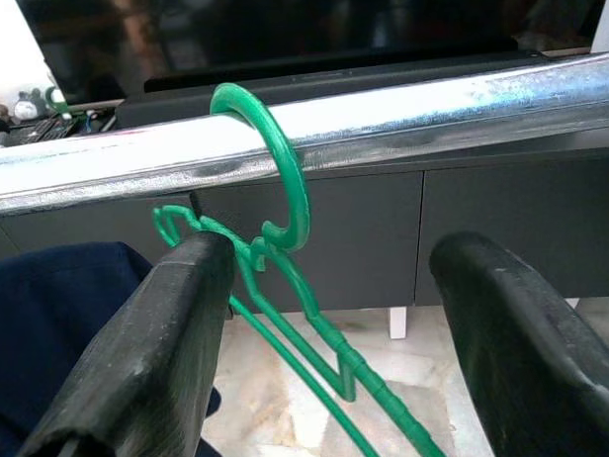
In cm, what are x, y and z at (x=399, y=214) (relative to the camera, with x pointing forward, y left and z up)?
(68.0, -16.3, 2.4)

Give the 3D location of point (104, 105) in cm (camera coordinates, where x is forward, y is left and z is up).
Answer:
(88.5, 44.5, 27.4)

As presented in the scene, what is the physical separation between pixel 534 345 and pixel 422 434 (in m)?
0.064

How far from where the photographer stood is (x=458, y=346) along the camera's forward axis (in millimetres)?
89

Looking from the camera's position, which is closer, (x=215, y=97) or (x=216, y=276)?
(x=216, y=276)

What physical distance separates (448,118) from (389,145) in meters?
0.017

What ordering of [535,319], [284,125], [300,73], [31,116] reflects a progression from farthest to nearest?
[31,116] > [300,73] > [284,125] > [535,319]

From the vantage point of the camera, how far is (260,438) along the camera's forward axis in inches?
34.97

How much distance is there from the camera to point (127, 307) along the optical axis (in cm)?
6.5

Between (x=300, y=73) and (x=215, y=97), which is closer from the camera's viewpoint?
(x=215, y=97)

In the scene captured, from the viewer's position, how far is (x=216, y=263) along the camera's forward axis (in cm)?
8.7

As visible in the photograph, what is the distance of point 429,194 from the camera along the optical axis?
65.1 centimetres

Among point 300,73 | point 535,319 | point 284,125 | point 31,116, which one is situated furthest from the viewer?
point 31,116

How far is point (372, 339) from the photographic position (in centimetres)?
105.2

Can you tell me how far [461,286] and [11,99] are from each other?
1.283m

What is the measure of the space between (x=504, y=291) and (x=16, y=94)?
4.202ft

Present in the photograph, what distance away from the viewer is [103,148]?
0.365 ft

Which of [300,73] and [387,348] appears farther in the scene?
[387,348]

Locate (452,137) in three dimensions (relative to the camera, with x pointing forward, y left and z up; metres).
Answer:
(0.107, -0.040, 0.025)

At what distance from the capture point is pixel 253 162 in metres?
0.108

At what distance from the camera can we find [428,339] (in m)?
1.032

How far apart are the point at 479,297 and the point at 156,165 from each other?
0.086 m
